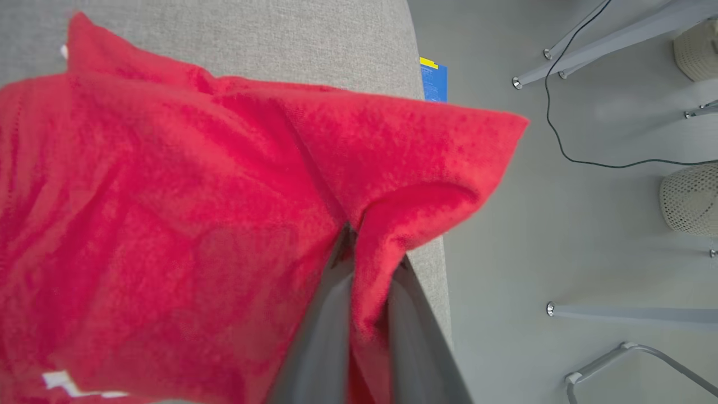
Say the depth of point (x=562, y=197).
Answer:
0.934 m
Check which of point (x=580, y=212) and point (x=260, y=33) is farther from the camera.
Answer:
point (x=580, y=212)
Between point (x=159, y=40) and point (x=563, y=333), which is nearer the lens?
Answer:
point (x=159, y=40)
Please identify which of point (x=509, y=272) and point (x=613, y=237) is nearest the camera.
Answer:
point (x=509, y=272)
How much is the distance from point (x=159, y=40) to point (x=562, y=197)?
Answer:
1.138 m
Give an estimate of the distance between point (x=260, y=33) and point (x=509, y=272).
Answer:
0.885 m
